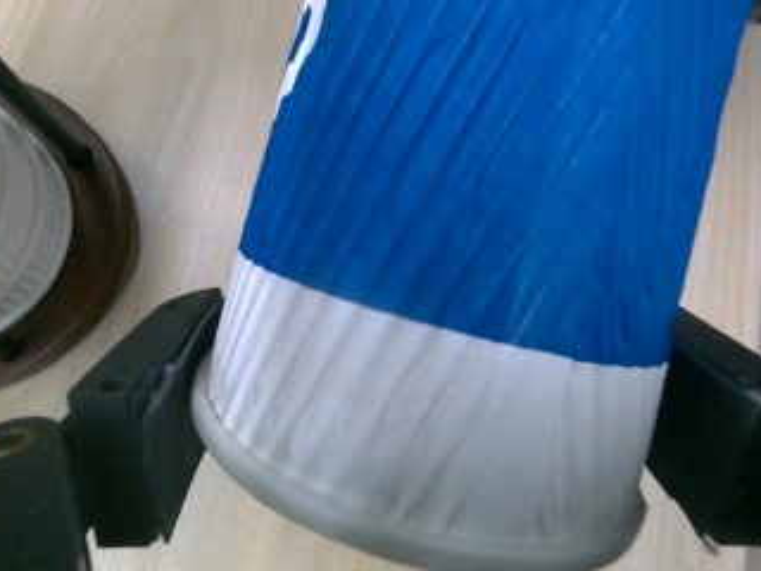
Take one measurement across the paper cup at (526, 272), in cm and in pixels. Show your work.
Physical span ≈ 5.5 cm
Edges: (251, 215), (677, 304)
Span in the image = √((677 − 251)² + (304 − 215)²) = 435 px
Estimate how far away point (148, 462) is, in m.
0.066
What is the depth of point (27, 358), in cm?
15.7
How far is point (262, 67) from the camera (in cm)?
19.7
